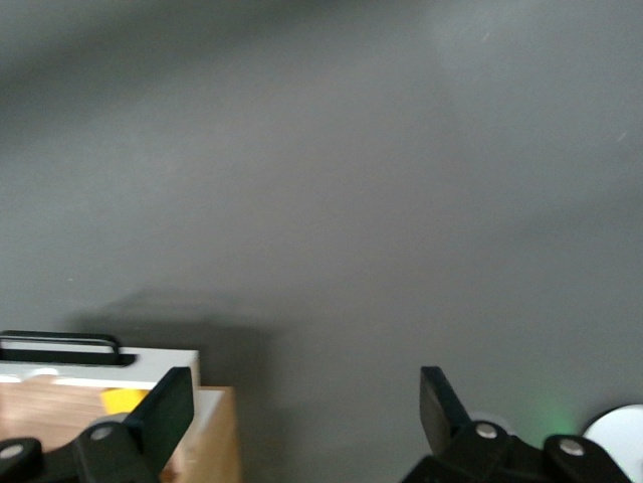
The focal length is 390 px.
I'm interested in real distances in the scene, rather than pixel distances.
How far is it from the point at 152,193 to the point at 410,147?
1.249ft

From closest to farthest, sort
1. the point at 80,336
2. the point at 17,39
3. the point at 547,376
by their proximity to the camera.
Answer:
the point at 80,336 < the point at 17,39 < the point at 547,376

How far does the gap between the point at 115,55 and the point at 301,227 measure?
0.348 meters

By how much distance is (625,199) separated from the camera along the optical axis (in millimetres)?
551

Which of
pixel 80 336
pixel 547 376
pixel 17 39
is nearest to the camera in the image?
pixel 80 336

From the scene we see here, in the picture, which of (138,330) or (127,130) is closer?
(127,130)

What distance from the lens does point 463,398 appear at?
640 millimetres

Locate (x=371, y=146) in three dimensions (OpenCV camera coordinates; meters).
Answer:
(0.066, -0.135, 0.545)

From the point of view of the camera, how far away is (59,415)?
534 millimetres

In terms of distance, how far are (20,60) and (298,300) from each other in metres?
0.514

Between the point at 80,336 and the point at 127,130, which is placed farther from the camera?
the point at 127,130

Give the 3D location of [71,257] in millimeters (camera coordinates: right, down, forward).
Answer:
(-394, 22, 602)

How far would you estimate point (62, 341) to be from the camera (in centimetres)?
47.0

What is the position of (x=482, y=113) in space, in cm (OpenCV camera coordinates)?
(21.7, -17.7, 52.9)

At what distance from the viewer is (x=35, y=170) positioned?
569mm

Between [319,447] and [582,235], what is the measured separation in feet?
1.780

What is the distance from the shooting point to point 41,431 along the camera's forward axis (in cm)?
54.3

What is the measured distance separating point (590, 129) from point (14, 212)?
0.847m

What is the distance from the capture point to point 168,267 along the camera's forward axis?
0.600 metres

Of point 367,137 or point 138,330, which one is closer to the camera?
point 367,137

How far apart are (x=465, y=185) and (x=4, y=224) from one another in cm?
69.7

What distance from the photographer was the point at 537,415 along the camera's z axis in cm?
64.3

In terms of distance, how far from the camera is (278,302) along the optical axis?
1.994ft
